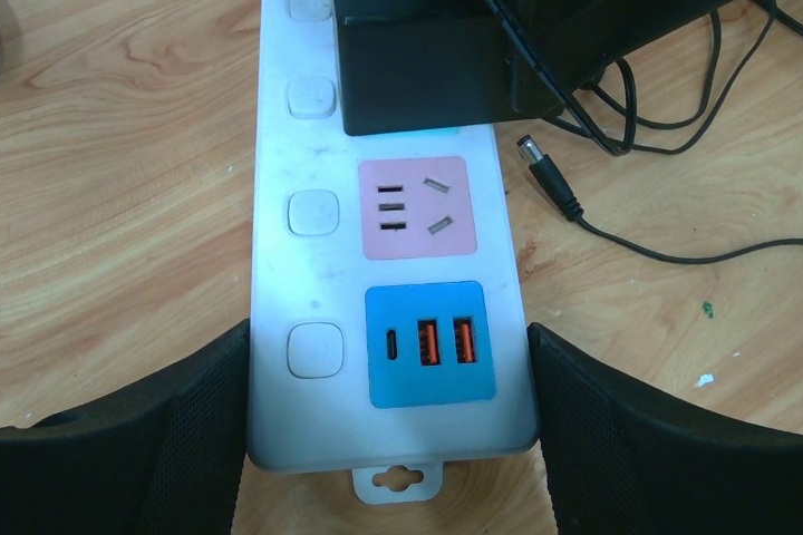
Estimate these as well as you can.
> Working up from the photo's lower edge, would the pink outlet be met later than the white power strip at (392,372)?
yes
> Suppose the image is rotated 180 degrees. Which of the pink outlet or the white power strip would end up nearer the bottom edge?
the pink outlet
